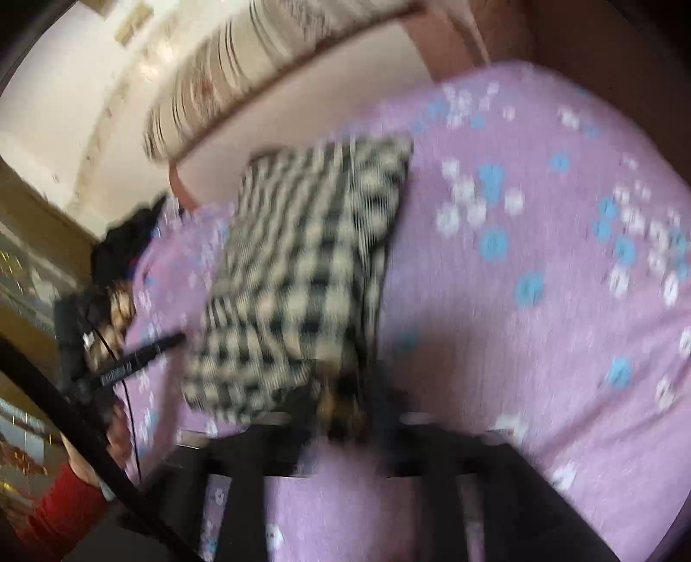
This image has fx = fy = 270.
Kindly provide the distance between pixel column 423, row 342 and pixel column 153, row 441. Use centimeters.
41.4 cm
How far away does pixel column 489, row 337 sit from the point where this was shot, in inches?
5.8 in
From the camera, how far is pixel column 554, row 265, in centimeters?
13.9 cm
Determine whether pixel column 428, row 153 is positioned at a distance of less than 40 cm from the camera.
yes
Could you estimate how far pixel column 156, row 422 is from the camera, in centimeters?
30.7 cm
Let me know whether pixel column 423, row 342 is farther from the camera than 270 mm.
no
